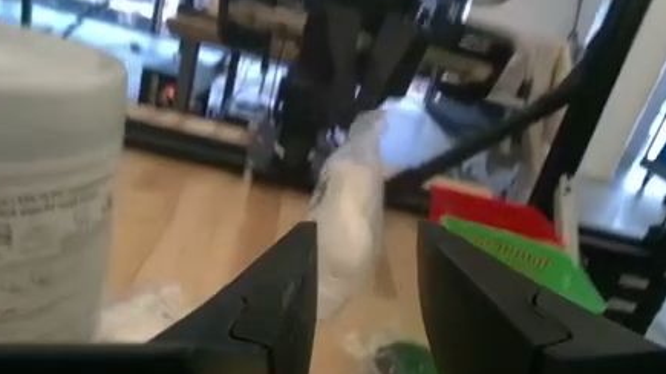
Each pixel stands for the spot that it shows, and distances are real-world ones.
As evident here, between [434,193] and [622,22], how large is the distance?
31.9cm

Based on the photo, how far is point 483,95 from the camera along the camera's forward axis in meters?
0.336

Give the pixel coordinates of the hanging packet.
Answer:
(351, 209)

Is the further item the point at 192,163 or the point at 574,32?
the point at 574,32

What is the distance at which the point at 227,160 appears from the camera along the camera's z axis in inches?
26.55

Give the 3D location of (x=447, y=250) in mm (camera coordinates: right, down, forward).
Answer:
(21, 11, 90)

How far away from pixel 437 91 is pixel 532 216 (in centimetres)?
39.3

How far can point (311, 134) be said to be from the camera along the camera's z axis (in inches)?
26.29

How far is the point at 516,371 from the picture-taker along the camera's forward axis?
65 mm

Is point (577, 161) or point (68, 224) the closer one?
point (68, 224)

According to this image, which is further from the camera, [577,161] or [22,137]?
[577,161]

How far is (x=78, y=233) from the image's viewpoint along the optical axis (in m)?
0.214

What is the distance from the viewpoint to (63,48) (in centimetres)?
22.1

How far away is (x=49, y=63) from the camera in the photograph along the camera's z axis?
198mm

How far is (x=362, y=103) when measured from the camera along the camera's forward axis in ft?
0.897

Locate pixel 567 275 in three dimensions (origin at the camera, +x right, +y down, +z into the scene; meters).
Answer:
(0.253, 0.095, 0.541)

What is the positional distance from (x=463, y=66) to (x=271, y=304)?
0.933ft

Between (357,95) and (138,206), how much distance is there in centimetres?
35.4
